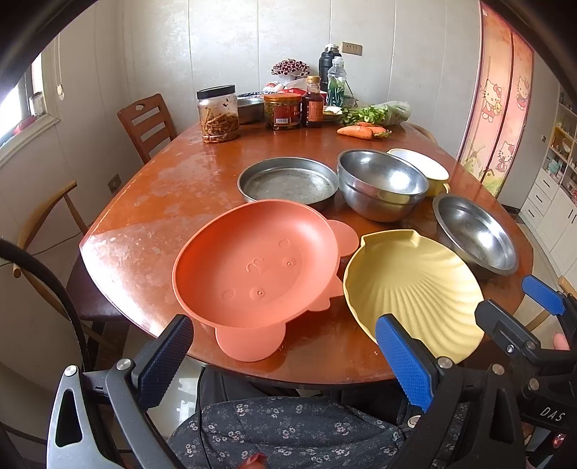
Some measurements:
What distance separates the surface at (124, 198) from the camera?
0.316 m.
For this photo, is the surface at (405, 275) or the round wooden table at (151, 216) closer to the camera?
The surface at (405, 275).
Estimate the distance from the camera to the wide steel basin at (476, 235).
0.237 m.
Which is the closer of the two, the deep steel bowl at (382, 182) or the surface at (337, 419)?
The surface at (337, 419).
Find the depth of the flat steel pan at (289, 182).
0.318 m.
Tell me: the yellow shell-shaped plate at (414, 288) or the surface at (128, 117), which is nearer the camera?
The yellow shell-shaped plate at (414, 288).
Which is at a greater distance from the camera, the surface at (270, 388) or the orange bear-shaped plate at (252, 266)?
The surface at (270, 388).
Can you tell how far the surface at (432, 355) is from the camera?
0.068 m.
